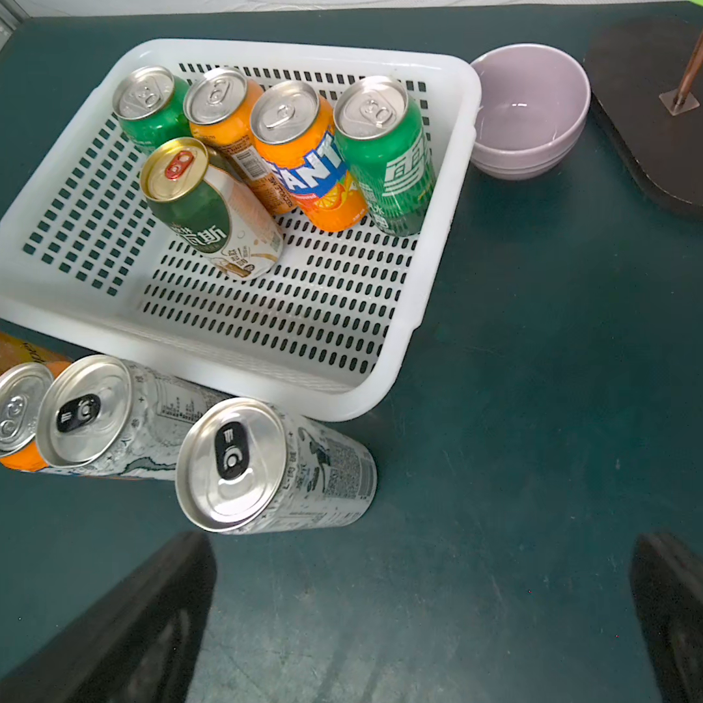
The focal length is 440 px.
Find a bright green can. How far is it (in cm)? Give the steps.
Pixel: (381, 137)
Endpoints: (348, 165), (427, 146)
Apparent span = sqrt((427 - 348)^2 + (165 - 146)^2) = 81 px
Actual span: about 6.0 cm
Distance = focal length * actual span / apparent span = 440 * 6.0 / 81 = 32.6 cm
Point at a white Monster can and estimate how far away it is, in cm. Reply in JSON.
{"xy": [267, 474], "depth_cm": 19.7}
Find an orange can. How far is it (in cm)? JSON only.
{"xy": [289, 121], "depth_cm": 32.2}
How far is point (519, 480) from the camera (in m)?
0.31
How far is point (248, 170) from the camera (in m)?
0.37
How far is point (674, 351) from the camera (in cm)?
33.0
